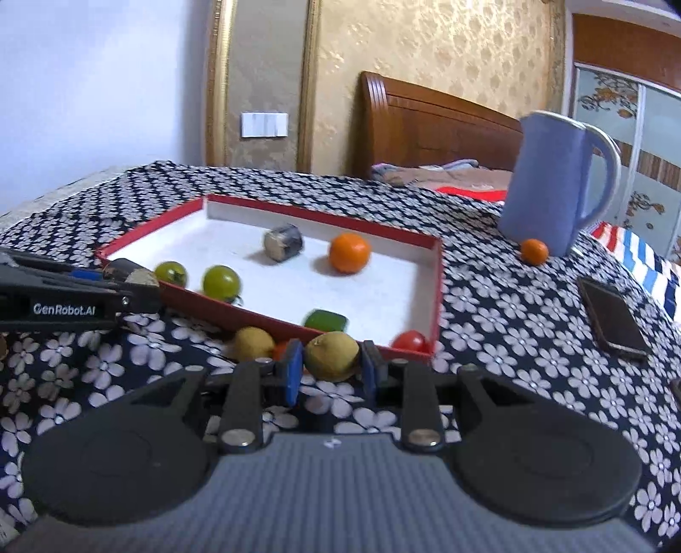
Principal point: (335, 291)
Input: how far is the tall blue jug from the camera along each axis (x right, y up, z backward)? give three numbers in cm.
Output: (35.3, 14.1, -40.9)
